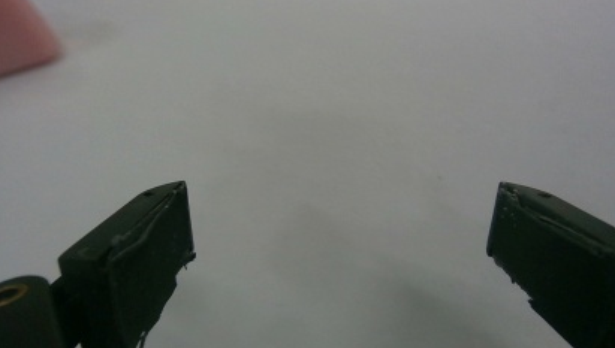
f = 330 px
[request] Report the depth value at the point at x=573, y=75.
[reply] 18.3 cm
[request] How far away from the viewer does the point at x=69, y=144 sit?
[reply] 16.6 cm
[request] How far away from the viewer does the point at x=457, y=181 sit?
[reply] 14.7 cm
[request] closer to camera: the point at x=505, y=56 or the point at x=482, y=127?
[reply] The point at x=482, y=127
[request] Given the point at x=273, y=336 and the point at x=599, y=157, return the one farther from the camera.
[reply] The point at x=599, y=157
[request] Find the distance between the point at x=573, y=75 and the point at x=457, y=181.
[reply] 10.9 cm
